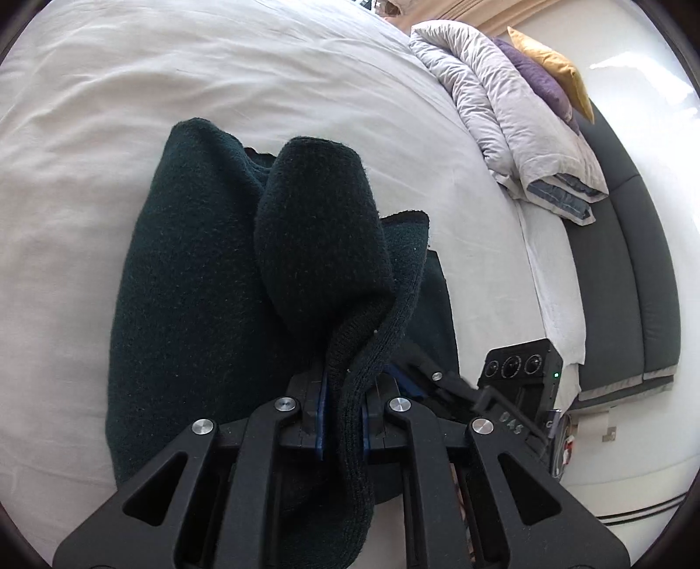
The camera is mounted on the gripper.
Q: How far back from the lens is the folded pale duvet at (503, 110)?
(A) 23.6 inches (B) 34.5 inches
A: A
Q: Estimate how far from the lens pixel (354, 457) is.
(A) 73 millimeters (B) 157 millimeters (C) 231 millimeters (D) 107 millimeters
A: A
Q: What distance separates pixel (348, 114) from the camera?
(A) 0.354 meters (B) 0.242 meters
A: A
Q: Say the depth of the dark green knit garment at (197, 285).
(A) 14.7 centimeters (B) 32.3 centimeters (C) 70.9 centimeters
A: A
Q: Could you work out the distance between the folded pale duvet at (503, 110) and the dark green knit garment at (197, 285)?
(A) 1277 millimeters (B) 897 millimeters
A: B
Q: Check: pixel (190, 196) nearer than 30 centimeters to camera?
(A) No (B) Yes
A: B
